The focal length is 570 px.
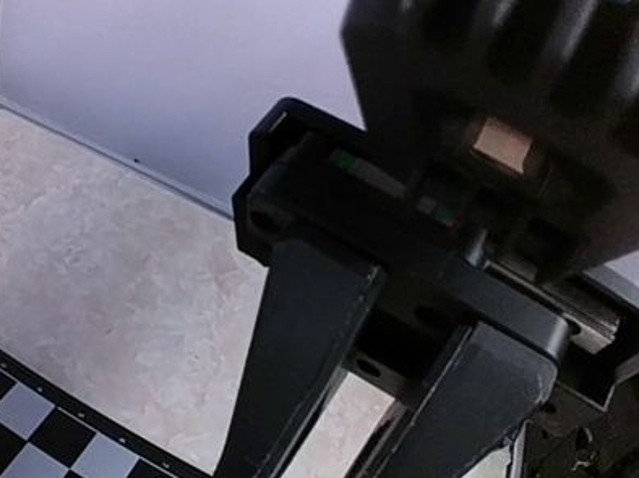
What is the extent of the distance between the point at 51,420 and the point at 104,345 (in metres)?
0.09

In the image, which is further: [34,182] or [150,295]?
[34,182]

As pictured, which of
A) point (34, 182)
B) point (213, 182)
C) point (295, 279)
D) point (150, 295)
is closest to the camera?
point (295, 279)

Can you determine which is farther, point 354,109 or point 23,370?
point 354,109

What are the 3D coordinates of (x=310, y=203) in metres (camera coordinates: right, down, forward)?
(-0.002, -0.007, 0.111)

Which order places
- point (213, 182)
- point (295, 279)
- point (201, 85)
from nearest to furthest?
point (295, 279)
point (201, 85)
point (213, 182)

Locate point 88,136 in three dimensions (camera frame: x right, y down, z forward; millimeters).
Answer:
(-280, -128, 656)

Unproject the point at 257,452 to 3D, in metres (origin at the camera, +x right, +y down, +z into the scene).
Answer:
(-0.011, 0.039, 0.100)

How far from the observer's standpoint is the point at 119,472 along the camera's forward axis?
311 mm

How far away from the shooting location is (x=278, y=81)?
1.818 ft

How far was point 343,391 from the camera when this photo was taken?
1.451ft

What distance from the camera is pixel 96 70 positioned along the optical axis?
605 mm

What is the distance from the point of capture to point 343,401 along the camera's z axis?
434 mm

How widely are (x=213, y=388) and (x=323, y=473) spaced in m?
0.10

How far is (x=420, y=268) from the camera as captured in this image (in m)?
0.10

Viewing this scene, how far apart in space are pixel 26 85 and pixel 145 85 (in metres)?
0.18

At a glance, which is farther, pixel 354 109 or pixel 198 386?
pixel 354 109

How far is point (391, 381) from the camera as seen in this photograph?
134 mm

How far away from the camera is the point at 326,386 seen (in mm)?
103

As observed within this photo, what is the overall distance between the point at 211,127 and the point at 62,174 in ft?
0.55

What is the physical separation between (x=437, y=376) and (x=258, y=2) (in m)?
0.49

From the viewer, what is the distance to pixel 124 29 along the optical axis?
56.9 cm
